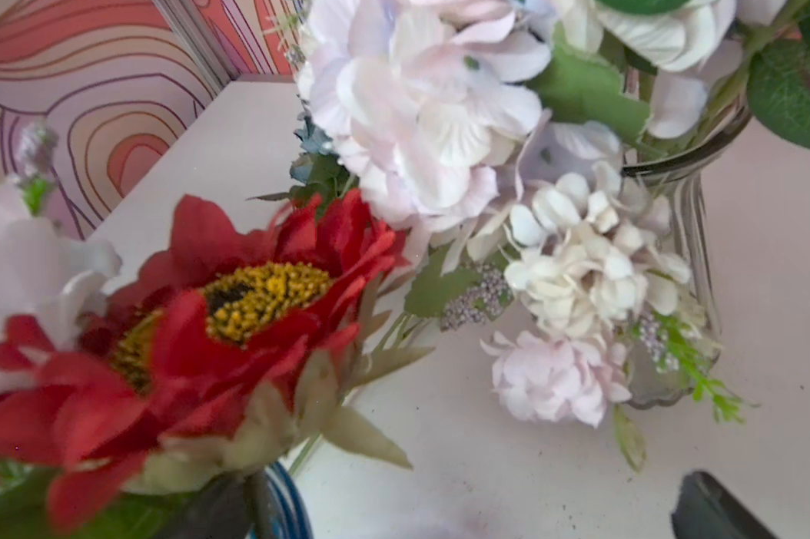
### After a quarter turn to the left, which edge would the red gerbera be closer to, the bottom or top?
Bottom

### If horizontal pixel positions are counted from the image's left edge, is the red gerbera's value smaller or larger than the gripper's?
Smaller

